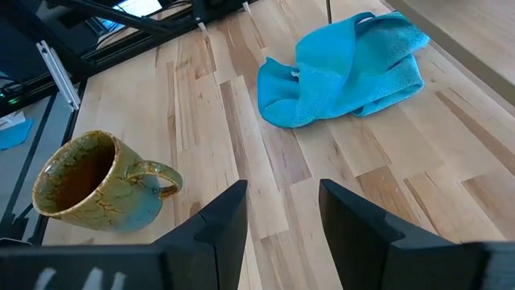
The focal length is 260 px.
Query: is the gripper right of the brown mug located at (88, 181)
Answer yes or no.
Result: yes
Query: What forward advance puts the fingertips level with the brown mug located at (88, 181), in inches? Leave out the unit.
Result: 7.6
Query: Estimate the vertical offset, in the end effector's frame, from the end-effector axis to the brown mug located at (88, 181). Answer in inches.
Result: down: 3.9
